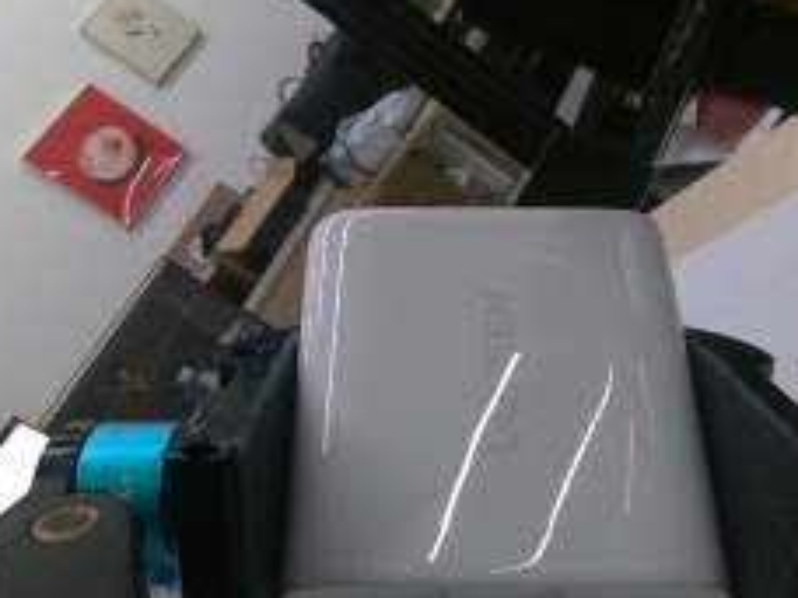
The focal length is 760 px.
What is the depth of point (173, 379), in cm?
182.7
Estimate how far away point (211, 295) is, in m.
1.904
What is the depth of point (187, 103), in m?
3.464
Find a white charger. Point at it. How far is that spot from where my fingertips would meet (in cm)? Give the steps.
Where the fingertips would meet: at (488, 394), depth ≈ 11.2 cm
White charger: at (505, 498), depth ≈ 8.6 cm
Ahead = object depth − fingertip depth = 8.6 − 11.2 = -2.6 cm
Right of the fingertips ≈ 0.0 cm
Down from the fingertips ≈ 1.1 cm
Total distance = √(ahead² + right² + down²) = √((-2.6)² + 0.0² + 1.1²) = 2.8 cm
